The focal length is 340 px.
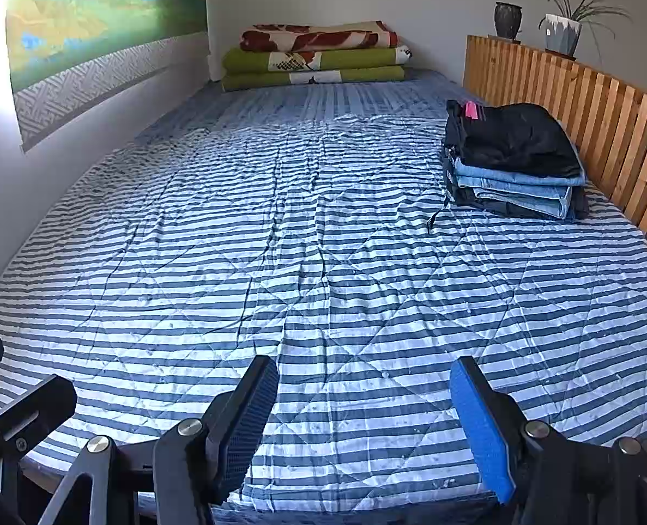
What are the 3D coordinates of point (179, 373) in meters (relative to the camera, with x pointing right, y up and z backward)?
(-0.162, -0.120, -0.335)

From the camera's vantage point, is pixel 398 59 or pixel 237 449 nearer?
pixel 237 449

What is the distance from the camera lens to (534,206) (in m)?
0.49

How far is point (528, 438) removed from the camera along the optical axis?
6.7 cm

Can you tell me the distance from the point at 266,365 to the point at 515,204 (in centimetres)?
53.6

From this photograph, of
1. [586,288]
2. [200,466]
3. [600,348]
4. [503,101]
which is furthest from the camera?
[503,101]

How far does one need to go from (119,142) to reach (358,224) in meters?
1.04

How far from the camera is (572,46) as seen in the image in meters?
0.81

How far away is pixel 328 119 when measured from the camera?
964 mm

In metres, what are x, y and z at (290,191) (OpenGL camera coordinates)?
(-0.063, 0.131, -0.615)

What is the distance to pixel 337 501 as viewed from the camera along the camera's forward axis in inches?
8.76

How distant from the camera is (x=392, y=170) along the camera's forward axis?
0.66 m

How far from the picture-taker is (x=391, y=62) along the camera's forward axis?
1448 millimetres

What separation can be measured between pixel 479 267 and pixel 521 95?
39.17 inches

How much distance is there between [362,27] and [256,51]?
59.5 cm

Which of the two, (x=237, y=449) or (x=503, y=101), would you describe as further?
(x=503, y=101)

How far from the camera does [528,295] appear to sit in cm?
37.7

